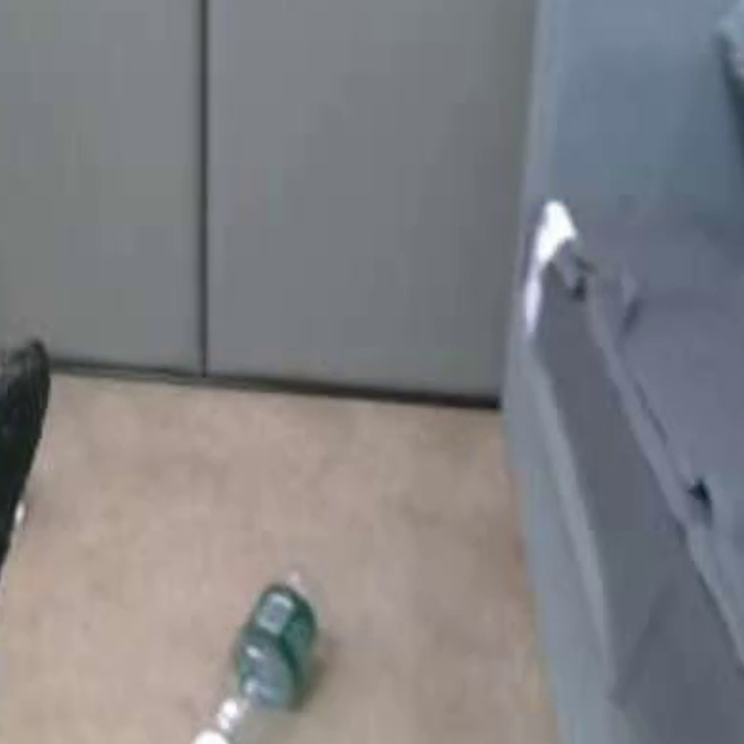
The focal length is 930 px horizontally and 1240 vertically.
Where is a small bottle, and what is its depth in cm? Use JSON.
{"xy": [275, 645], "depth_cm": 77.8}
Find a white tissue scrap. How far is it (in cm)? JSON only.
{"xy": [556, 231], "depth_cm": 80.7}
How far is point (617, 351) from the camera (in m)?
0.62
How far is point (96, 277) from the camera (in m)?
1.22
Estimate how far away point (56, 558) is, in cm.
92.3
